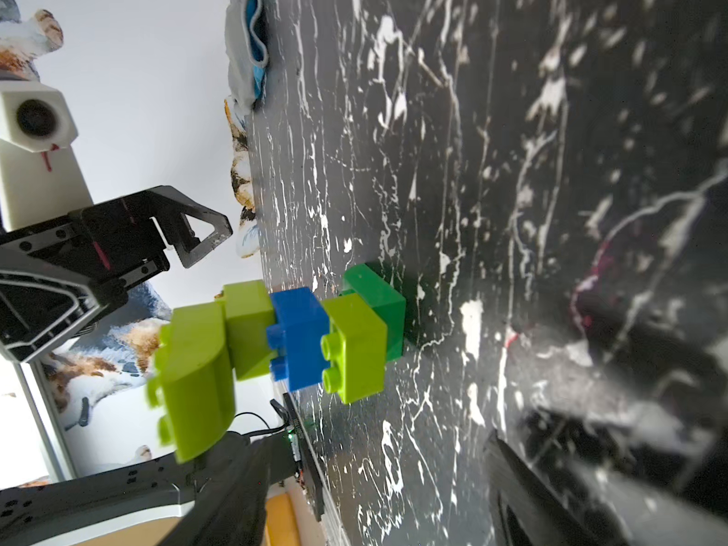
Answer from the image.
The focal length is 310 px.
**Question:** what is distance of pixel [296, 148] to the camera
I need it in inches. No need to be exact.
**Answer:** 12 in.

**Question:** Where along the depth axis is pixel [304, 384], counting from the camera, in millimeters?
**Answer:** 131 mm.

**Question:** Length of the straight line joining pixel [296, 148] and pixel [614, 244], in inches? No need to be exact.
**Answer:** 11 in.

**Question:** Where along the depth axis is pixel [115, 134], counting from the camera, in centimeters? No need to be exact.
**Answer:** 58 cm.

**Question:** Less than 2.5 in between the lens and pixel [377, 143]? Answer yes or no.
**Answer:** No.

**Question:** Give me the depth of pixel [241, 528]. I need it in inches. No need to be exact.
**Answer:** 3 in.

